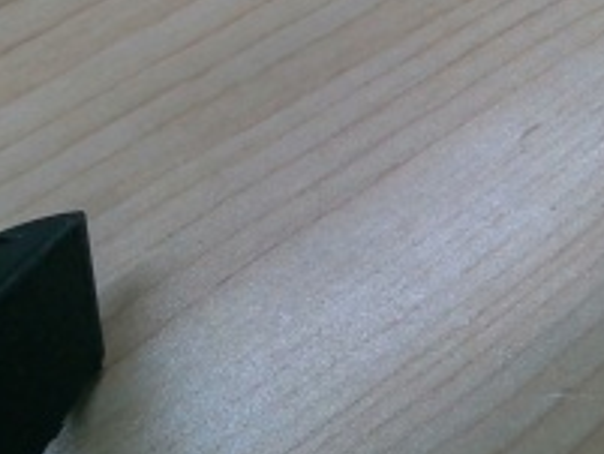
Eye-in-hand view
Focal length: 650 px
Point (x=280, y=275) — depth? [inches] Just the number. 5.0
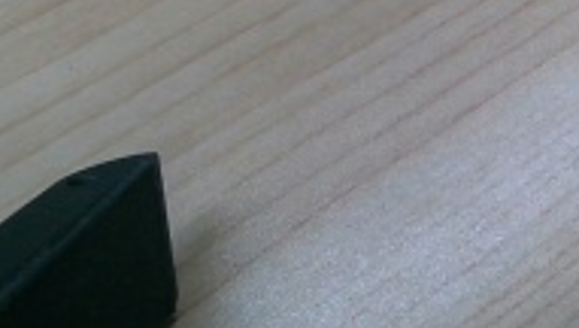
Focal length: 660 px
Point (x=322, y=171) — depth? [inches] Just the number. 5.2
